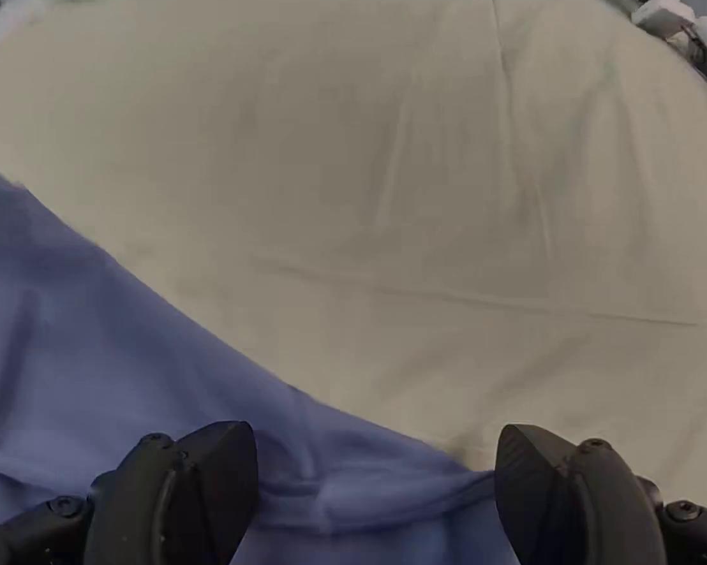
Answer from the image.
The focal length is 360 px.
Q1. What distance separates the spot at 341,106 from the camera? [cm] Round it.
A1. 18 centimetres

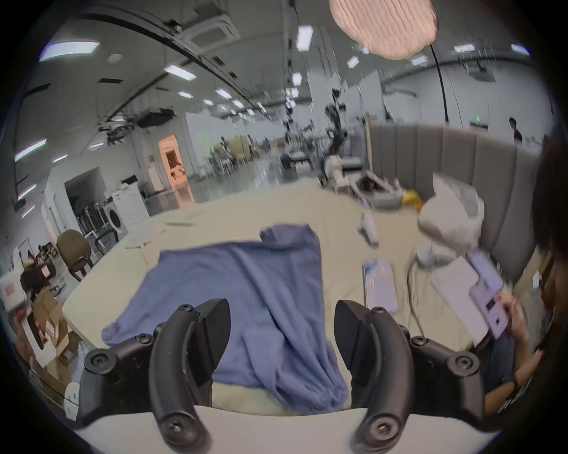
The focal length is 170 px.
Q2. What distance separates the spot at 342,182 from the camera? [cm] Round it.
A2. 85 centimetres

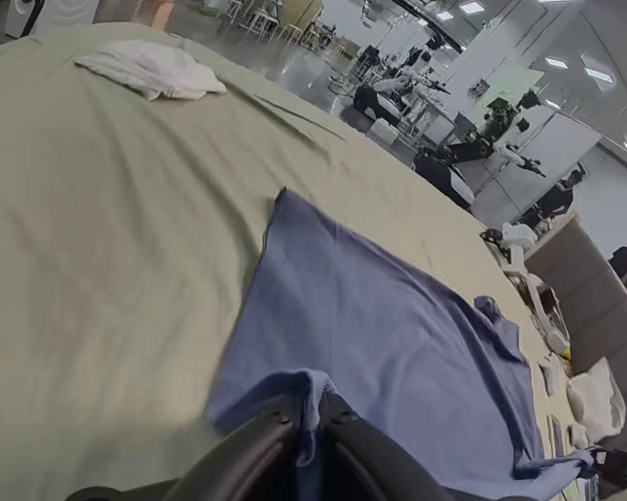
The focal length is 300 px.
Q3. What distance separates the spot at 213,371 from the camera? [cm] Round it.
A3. 21 centimetres

